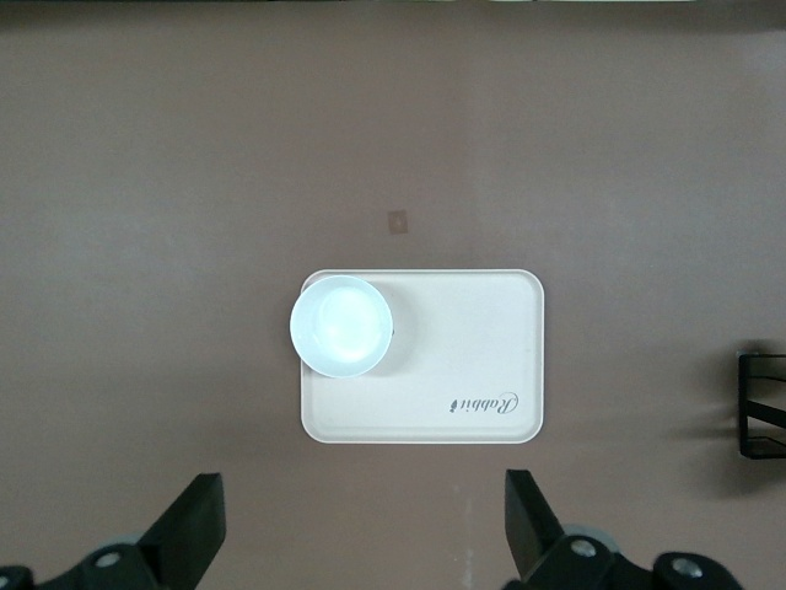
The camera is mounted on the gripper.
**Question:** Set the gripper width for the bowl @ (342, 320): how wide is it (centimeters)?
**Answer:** 12.0

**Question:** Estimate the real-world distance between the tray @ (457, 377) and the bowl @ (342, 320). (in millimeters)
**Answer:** 163

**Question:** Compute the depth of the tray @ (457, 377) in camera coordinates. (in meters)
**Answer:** 0.605

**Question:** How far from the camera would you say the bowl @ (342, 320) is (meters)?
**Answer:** 0.590

